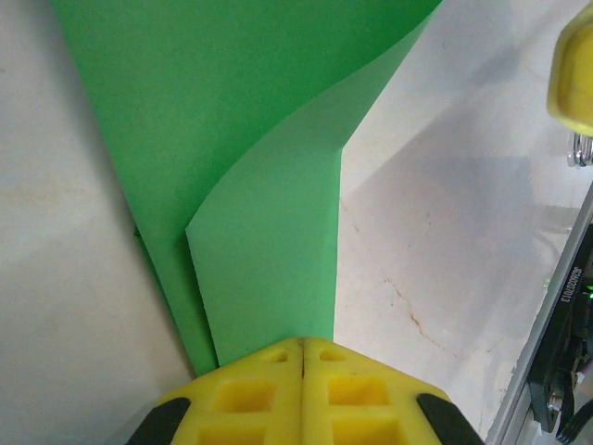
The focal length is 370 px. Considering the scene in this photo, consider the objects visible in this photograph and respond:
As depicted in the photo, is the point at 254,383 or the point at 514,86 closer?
the point at 254,383

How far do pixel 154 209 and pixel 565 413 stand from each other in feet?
1.08

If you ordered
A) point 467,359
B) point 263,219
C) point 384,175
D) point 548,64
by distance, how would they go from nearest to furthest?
point 263,219
point 384,175
point 467,359
point 548,64

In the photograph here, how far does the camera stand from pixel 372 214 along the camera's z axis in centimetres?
11.4

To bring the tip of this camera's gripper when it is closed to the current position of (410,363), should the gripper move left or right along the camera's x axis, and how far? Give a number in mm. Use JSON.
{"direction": "right", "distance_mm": 42}

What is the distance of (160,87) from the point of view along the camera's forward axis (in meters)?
0.06

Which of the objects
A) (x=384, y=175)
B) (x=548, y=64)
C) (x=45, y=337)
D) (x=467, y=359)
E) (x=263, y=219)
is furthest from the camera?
(x=548, y=64)

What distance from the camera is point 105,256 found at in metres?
0.06

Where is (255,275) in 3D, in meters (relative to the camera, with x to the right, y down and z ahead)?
(-0.009, 0.012, 0.081)

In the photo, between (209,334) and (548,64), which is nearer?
(209,334)

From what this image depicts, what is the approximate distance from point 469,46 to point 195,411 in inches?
6.34

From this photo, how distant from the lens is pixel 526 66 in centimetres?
19.5

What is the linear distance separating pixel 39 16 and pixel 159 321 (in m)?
0.05

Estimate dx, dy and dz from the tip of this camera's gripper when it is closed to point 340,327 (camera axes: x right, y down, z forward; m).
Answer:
(0.011, -0.003, 0.015)

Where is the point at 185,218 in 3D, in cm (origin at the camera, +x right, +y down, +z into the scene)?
(-2.1, -0.1, 6.9)

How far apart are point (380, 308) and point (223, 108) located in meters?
0.08

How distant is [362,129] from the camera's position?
0.351 ft

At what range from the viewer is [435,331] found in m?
0.15

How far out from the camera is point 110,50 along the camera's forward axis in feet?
0.19

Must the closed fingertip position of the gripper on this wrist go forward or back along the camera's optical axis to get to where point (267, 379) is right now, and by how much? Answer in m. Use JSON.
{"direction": "back", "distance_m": 0.023}

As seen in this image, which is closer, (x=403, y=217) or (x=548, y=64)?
(x=403, y=217)

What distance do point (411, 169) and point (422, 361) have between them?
77 millimetres

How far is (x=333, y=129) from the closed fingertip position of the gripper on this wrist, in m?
0.06

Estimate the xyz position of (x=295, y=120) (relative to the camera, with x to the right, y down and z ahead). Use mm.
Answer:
(0, -23, 85)

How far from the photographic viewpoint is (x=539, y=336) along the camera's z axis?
267 mm

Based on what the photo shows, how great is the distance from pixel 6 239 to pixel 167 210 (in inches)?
0.94

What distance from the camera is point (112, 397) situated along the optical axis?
0.218 ft
